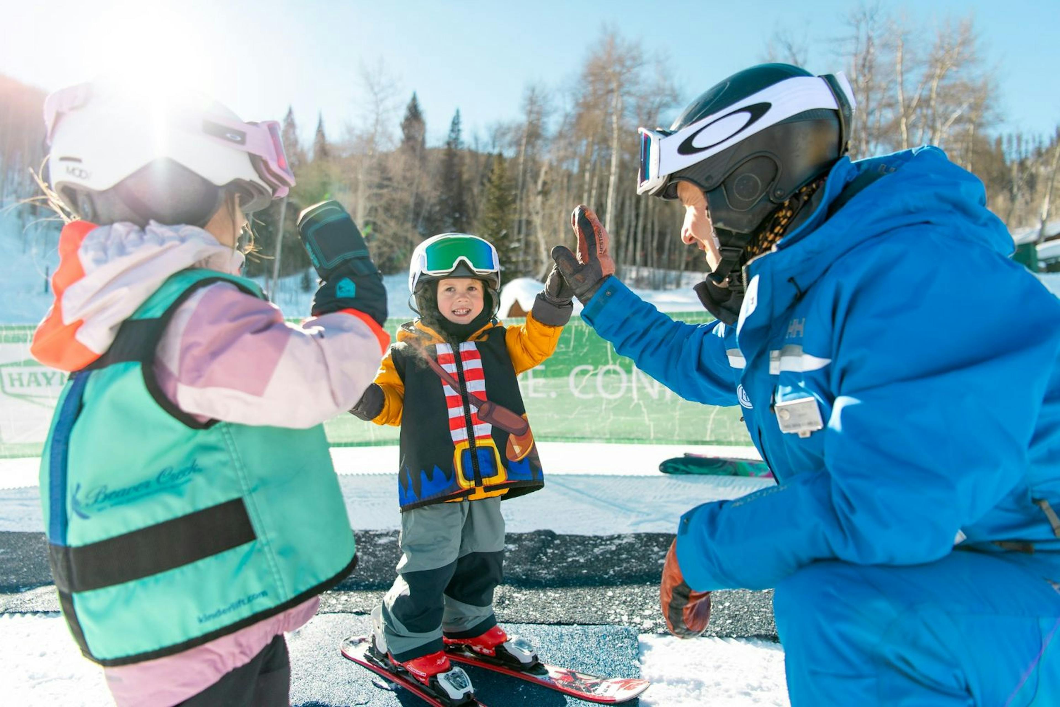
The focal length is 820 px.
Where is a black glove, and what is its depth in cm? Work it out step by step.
Pixel: (341, 263)
Opposite edges: (314, 206), (379, 326)
Size in pixels = √((379 − 314)² + (326 − 206)²) = 136 px
Physical size ≈ 16.7 cm
Distance from the camera = focal length × physical size ÷ size in pixels = 820 × 16.7 ÷ 136 = 100.7 cm
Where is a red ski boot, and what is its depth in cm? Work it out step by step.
Pixel: (497, 649)
Opposite edges: (444, 638), (536, 656)
Size in pixels = √((536 − 444)² + (656 − 638)²) = 94 px
Physical size ≈ 18.4 cm
Distance from the camera = focal length × physical size ÷ size in pixels = 820 × 18.4 ÷ 94 = 160.5 cm
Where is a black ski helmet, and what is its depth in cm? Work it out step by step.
Pixel: (749, 150)
Opposite edges: (662, 197), (841, 74)
Size in pixels = √((841 − 662)² + (197 − 74)²) = 217 px
Physical size ≈ 26.2 cm
Distance from the camera = focal length × physical size ÷ size in pixels = 820 × 26.2 ÷ 217 = 99.0 cm
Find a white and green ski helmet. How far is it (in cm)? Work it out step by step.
Pixel: (157, 155)
Opposite edges: (49, 142), (293, 174)
Size in pixels = √((293 − 49)² + (174 − 142)²) = 246 px
Physical size ≈ 27.3 cm
Distance from the camera = focal length × physical size ÷ size in pixels = 820 × 27.3 ÷ 246 = 91.0 cm
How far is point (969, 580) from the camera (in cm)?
78.2
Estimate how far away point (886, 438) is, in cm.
74.0
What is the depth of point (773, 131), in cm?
96.8
